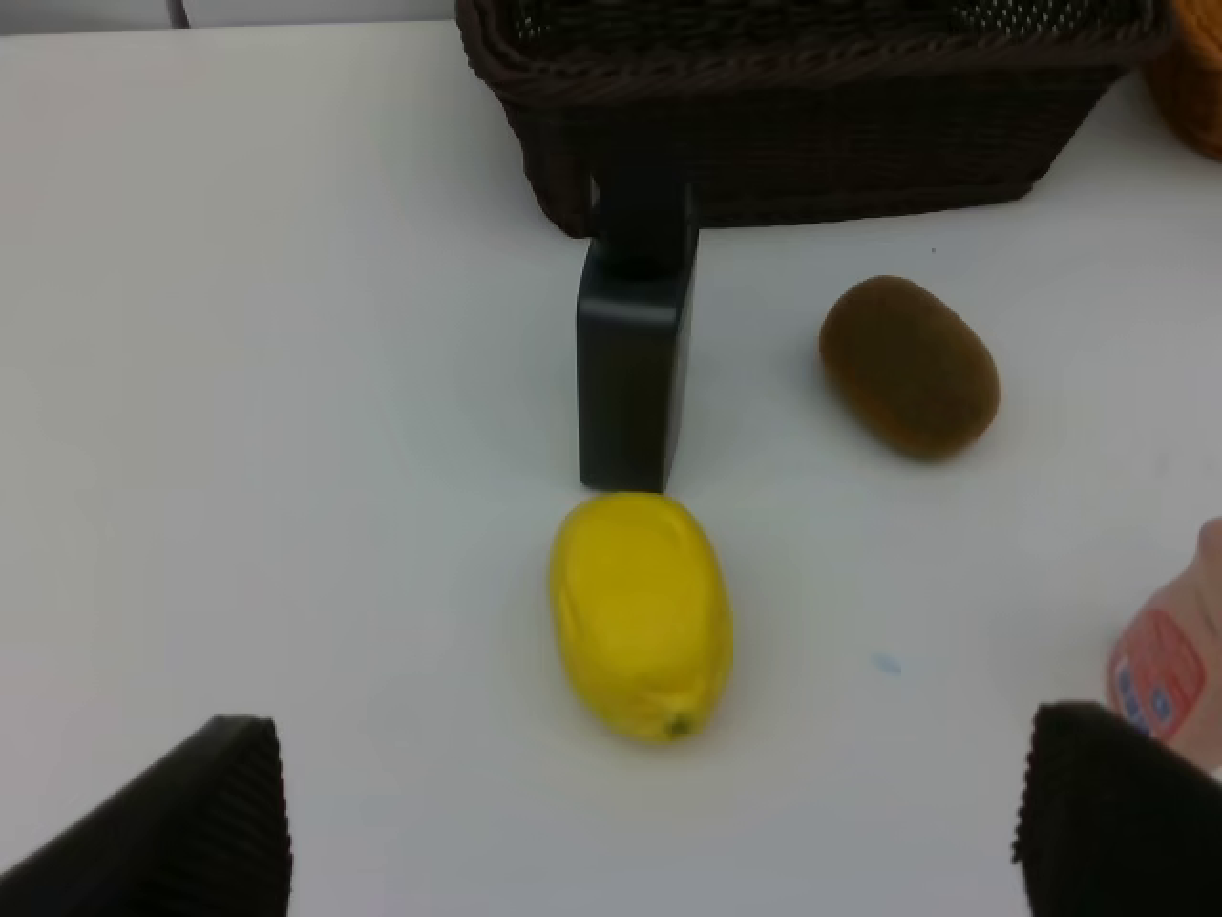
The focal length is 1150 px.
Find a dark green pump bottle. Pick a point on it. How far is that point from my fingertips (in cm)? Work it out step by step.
Where the fingertips would meet: at (653, 748), depth ≈ 12.4 cm
Dark green pump bottle: at (634, 362), depth ≈ 36.7 cm
Ahead = object depth − fingertip depth = 36.7 − 12.4 = 24.3 cm
Right of the fingertips ≈ 0.1 cm
Down from the fingertips ≈ -6.3 cm
Distance = √(ahead² + right² + down²) = √(24.3² + 0.1² + (-6.3)²) = 25.1 cm
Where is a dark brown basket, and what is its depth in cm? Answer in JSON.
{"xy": [802, 113], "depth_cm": 47.1}
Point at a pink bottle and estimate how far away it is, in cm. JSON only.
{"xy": [1167, 671], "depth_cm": 35.9}
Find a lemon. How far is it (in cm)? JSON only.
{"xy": [642, 614], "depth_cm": 36.3}
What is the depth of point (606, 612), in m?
0.365
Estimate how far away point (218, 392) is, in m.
0.464
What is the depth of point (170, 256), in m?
0.507
